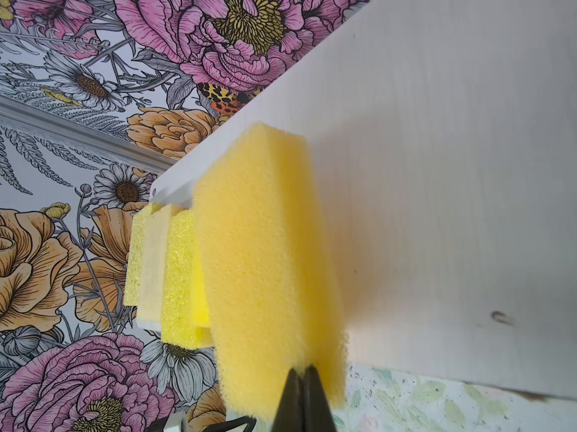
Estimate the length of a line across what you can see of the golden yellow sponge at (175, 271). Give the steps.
True size ≈ 12.1 cm
Edges: (169, 224), (187, 348)
Size in the image = √((187 − 169)² + (348 − 224)²) = 125 px
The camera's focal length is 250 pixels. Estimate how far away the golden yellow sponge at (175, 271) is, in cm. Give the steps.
Depth = focal length × true size ÷ size in the image = 250 × 12.1 ÷ 125 = 24.2 cm
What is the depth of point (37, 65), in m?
0.424
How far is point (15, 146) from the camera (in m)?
0.514
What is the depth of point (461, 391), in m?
0.382
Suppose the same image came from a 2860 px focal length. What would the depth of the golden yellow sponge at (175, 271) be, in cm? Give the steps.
Depth = focal length × true size ÷ size in the image = 2860 × 12.1 ÷ 125 = 276.8 cm
